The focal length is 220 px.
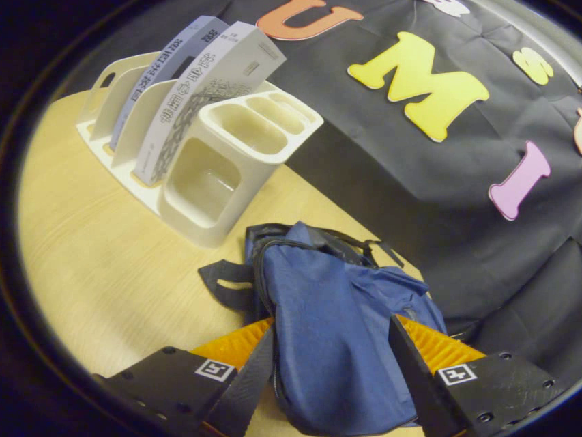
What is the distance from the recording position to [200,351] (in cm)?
8.5

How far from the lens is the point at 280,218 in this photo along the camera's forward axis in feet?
1.397

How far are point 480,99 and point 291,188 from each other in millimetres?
659

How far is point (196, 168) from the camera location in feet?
0.806

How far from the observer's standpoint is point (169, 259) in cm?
22.8

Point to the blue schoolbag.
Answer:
(327, 341)

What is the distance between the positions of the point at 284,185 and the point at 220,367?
51.0 cm

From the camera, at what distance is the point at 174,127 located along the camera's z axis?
220 mm

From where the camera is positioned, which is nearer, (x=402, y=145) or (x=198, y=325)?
(x=198, y=325)

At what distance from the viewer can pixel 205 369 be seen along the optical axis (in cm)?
6.3

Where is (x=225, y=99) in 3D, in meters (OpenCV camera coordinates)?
(-0.100, -0.187, 0.262)

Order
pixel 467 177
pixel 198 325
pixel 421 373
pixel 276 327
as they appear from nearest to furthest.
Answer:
pixel 421 373 → pixel 276 327 → pixel 198 325 → pixel 467 177

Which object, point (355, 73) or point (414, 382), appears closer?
point (414, 382)

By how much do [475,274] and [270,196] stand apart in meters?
0.739

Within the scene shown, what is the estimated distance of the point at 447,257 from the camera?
1.994ft

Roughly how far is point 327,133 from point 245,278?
0.510 m

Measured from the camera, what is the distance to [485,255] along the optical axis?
0.535m

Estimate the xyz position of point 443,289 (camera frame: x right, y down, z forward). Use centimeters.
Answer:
(54.4, 28.8, 63.5)
